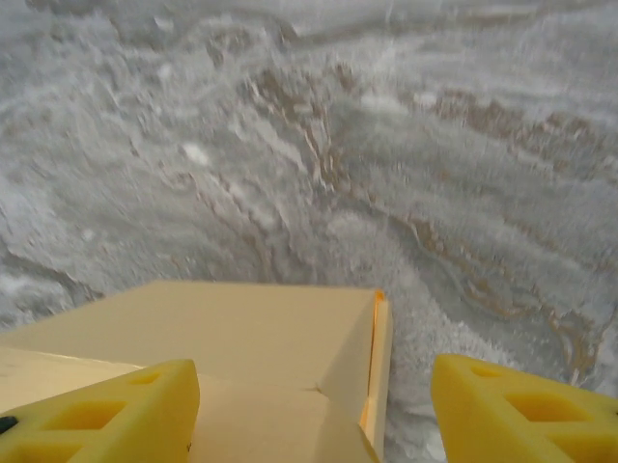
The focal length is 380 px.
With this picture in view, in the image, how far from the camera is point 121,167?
1.098 feet

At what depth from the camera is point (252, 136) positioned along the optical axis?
0.31 metres

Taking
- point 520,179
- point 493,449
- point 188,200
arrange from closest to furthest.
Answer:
1. point 493,449
2. point 520,179
3. point 188,200

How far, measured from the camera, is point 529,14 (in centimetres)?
27.7

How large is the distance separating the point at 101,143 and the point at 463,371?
0.37 meters

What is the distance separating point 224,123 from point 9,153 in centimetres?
24.7

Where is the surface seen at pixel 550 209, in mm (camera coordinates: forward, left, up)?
(225, -145, 13)

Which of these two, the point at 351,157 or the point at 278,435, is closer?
the point at 278,435

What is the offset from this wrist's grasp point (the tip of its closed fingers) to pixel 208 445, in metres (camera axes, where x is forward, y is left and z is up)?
(0.002, 0.027, -0.019)

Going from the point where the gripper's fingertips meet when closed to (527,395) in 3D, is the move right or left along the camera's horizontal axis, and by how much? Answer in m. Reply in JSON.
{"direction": "right", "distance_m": 0.040}

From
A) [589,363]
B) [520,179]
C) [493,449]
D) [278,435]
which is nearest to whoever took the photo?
[493,449]

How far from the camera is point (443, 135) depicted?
0.26 m

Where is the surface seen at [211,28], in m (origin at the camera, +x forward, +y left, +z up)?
(0.368, 0.097, 0.200)

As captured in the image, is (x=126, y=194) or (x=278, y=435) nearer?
(x=278, y=435)

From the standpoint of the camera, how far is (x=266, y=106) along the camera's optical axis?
313 millimetres

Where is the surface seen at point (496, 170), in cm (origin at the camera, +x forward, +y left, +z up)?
(24.3, -12.1, 4.0)

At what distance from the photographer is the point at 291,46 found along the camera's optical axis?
0.33 metres

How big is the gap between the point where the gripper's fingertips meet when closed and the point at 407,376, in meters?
0.14

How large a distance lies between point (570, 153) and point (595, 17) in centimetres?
11.1

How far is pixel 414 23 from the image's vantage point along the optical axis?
303mm

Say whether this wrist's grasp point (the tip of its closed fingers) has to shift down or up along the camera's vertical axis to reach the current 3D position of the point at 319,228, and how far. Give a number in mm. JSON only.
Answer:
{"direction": "up", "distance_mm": 38}

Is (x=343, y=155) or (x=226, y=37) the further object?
(x=226, y=37)

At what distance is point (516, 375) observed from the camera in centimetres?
7.8

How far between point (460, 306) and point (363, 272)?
61 millimetres

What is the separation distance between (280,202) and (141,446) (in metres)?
0.22

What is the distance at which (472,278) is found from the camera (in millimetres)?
224

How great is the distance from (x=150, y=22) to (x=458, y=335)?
424 millimetres
